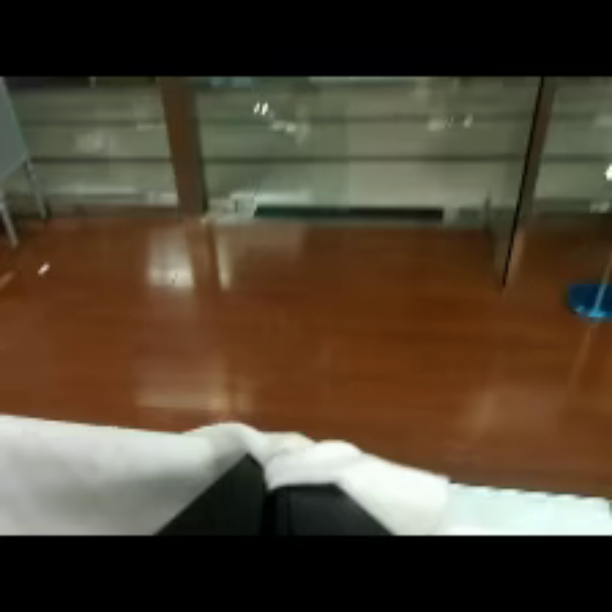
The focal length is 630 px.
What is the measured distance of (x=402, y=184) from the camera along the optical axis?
149.5 cm

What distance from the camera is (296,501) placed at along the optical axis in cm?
15.1

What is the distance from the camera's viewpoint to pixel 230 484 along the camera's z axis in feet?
0.52

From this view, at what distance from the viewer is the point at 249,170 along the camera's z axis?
155.1 cm

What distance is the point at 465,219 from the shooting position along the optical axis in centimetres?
151.8

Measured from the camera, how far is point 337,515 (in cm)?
14.0
